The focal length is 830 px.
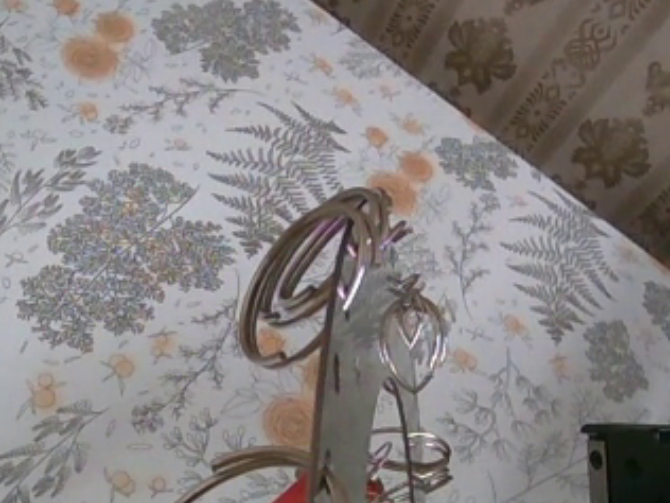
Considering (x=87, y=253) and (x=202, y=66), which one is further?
(x=202, y=66)

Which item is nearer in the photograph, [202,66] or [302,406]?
[302,406]

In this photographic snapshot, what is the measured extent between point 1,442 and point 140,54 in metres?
0.322

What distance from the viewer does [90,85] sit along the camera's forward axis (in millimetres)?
579

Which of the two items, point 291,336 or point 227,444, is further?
point 291,336

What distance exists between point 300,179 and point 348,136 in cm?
6.9

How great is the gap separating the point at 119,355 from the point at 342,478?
397 millimetres

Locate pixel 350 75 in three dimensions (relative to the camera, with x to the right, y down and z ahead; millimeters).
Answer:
(12, -143, 695)

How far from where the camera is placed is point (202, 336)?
19.37 inches

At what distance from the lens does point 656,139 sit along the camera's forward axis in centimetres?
70.5

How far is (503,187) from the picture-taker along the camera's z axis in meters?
0.682

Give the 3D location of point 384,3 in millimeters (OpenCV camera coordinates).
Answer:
(44, -221, 767)

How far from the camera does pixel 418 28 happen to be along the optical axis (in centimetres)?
76.2

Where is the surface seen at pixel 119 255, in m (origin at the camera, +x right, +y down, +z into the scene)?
(-0.133, 0.003, 0.504)

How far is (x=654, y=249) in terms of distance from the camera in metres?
0.761

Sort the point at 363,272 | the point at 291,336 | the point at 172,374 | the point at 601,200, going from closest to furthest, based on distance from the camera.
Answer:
1. the point at 363,272
2. the point at 172,374
3. the point at 291,336
4. the point at 601,200

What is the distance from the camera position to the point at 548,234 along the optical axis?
0.668m

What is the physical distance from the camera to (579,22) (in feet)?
2.252

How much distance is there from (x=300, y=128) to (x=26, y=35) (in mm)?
206

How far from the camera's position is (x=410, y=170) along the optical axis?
0.651 m

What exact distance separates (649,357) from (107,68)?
0.453m

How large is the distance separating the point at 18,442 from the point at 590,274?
1.462 ft

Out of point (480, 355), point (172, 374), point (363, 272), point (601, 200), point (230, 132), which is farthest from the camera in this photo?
point (601, 200)
